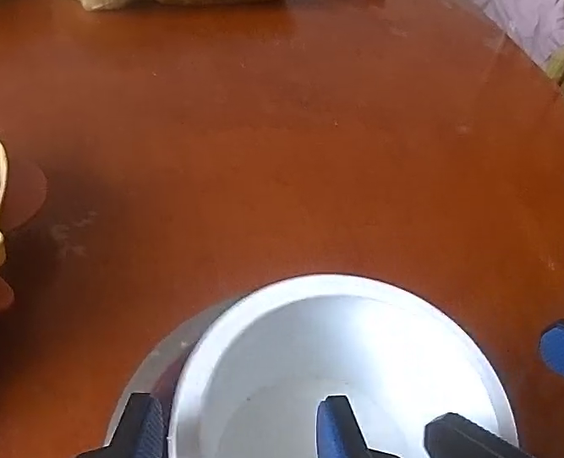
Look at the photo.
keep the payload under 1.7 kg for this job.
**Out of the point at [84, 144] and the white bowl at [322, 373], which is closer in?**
the white bowl at [322, 373]

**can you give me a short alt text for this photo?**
a whitish bowl on a shiny reddish-brown table, with dark gripper tips at the bottom edge.

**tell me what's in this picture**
it's a close view of a glossy brown surface with an empty-looking pale bowl near the bottom, dark gripper fingers in front of it, and bits of other objects cut off at the edges.

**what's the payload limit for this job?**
the payload has to stay under 1.7 kg.

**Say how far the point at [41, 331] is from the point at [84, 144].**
123 millimetres

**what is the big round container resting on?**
a reddish-brown tabletop

